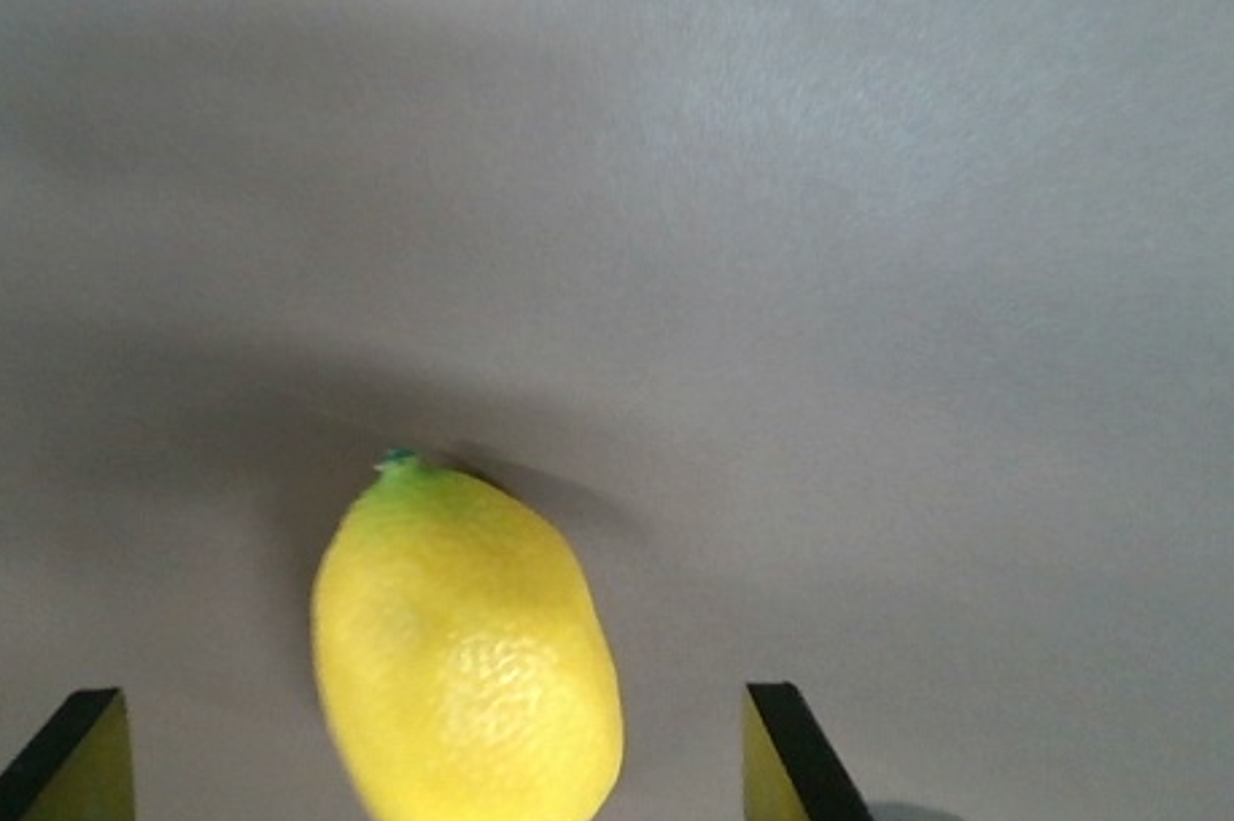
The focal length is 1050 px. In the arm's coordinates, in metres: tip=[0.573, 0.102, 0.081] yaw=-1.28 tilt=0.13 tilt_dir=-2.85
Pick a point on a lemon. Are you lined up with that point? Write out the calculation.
Lemon: pixel (470, 671)
Where the gripper would land: (451, 559)
Gap right in the image ≈ 0.004 m
Gap up in the image ≈ -0.018 m
Image right, in the arm's axes = (cos(yaw), sin(yaw)) = (cos(-1.28), sin(-1.28)) = (0.287, -0.958)
Image up, in the arm's axes = (-sin(yaw), cos(yaw)) = (0.958, 0.287)
Move = gap right × image right + gap up × image up = 0.004 × (0.287, -0.958) + (-0.018) × (0.958, 0.287) = (-0.016, -0.009) m
New position = tip + move = (0.573, 0.102) + (-0.016, -0.009) = (0.557, 0.093) m
Length of the move = √((-0.016)² + (-0.009)²) = 0.018 m
Lined up (within 0.02 m)? 0.018 < 0.02, so yes
